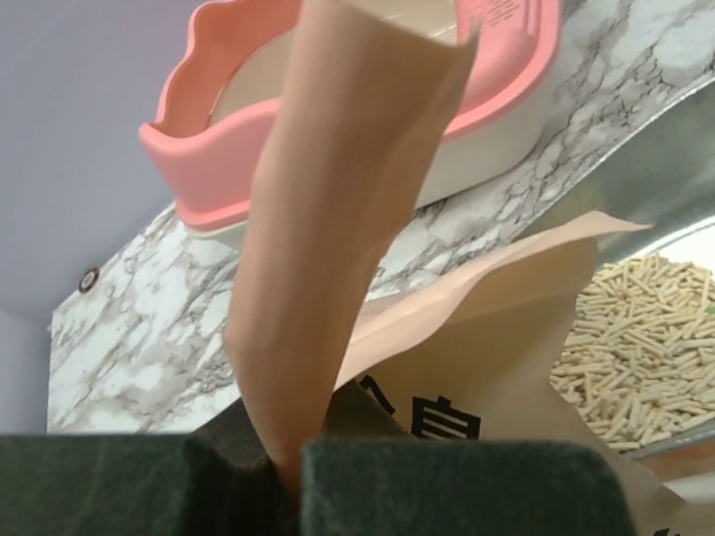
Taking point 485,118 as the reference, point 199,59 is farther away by 7.9 inches.
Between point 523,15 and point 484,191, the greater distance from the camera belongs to point 484,191.
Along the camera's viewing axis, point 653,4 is 17.1 inches out.
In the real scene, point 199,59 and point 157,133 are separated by 6.4 inches, point to point.
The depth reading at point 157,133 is 16.8 inches.
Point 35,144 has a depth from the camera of 24.4 inches.
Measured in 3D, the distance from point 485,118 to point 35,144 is 21.6 inches.
